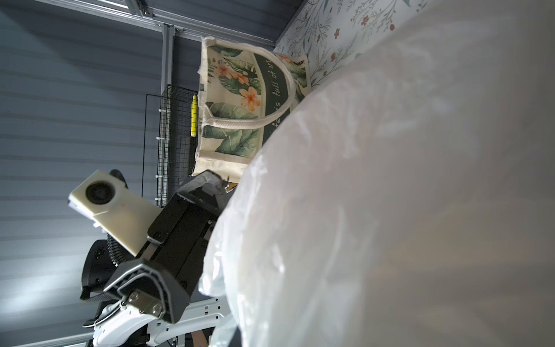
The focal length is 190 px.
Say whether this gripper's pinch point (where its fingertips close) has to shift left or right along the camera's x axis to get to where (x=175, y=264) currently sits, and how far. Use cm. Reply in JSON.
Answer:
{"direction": "left", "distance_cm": 9.1}

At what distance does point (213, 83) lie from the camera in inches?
12.64

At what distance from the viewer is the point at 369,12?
0.31 m

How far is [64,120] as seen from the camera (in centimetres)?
60.2

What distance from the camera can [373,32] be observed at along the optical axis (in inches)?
11.79

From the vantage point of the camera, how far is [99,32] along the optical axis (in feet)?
2.02

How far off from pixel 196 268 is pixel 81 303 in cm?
78.8

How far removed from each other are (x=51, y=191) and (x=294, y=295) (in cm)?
86.7

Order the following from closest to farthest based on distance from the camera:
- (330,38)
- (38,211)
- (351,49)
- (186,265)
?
(186,265) < (351,49) < (330,38) < (38,211)

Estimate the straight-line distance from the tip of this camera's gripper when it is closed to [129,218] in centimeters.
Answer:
17.6

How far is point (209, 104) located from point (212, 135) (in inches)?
1.84

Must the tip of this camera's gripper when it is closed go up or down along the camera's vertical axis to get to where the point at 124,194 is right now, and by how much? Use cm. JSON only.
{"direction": "up", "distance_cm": 2.6}

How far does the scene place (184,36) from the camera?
691 millimetres

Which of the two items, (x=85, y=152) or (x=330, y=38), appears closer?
(x=330, y=38)

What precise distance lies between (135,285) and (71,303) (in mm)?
793

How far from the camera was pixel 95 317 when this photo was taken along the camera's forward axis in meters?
0.39

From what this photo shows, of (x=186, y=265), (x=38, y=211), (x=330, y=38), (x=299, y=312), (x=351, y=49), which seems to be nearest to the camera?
(x=299, y=312)

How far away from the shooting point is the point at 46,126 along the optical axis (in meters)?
0.59

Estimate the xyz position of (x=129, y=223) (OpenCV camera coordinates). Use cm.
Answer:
(-14.1, 5.2, 19.8)

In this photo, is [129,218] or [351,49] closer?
[129,218]

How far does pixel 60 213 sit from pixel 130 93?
421mm

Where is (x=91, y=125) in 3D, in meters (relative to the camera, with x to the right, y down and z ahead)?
(-0.565, -0.131, 0.625)

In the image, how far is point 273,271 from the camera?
75 mm

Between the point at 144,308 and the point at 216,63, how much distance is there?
1.097 feet

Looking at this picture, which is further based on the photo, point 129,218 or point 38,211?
point 38,211

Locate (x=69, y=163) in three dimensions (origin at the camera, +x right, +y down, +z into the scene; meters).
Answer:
(-0.625, -0.017, 0.613)

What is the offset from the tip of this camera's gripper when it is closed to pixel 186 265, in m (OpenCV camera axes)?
(-0.079, 0.040, 0.099)
